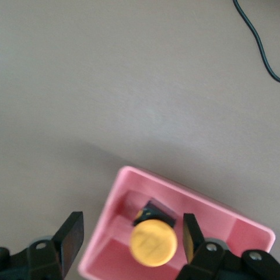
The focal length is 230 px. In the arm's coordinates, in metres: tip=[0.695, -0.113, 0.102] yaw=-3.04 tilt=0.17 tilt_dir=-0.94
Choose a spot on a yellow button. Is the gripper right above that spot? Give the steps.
Yellow button: at (153, 240)
Spot straight below the gripper: (146, 194)
Gap right in the picture: about 0.012 m
Gap up in the picture: about -0.022 m
Picture right, in the arm's axes = (cos(yaw), sin(yaw)) = (cos(-3.04), sin(-3.04)) = (-0.995, -0.101)
Picture up, in the arm's axes = (-sin(yaw), cos(yaw)) = (0.101, -0.995)
Move = gap right * picture right + gap up * picture up = 0.012 * (-0.995, -0.101) + (-0.022) * (0.101, -0.995) = (-0.014, 0.021) m
Target = tip + move = (0.695, -0.113) + (-0.014, 0.021) = (0.681, -0.092) m
Distance to move = sqrt((-0.014)^2 + 0.021^2) = 0.025 m
Lined up (within 0.02 m)? 0.025 >= 0.02, so no
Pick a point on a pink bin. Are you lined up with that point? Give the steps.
Pink bin: at (212, 205)
Spot straight below the gripper: (146, 194)
Gap right in the picture: about 0.064 m
Gap up in the picture: about 0.004 m
Picture right, in the arm's axes = (cos(yaw), sin(yaw)) = (cos(-3.04), sin(-3.04)) = (-0.995, -0.101)
Picture up, in the arm's axes = (-sin(yaw), cos(yaw)) = (0.101, -0.995)
Move = gap right * picture right + gap up * picture up = 0.064 * (-0.995, -0.101) + 0.004 * (0.101, -0.995) = (-0.063, -0.010) m
Target = tip + move = (0.695, -0.113) + (-0.063, -0.010) = (0.632, -0.123) m
Distance to move = sqrt((-0.063)^2 + (-0.010)^2) = 0.064 m
Lined up (within 0.02 m)? 0.064 >= 0.02, so no
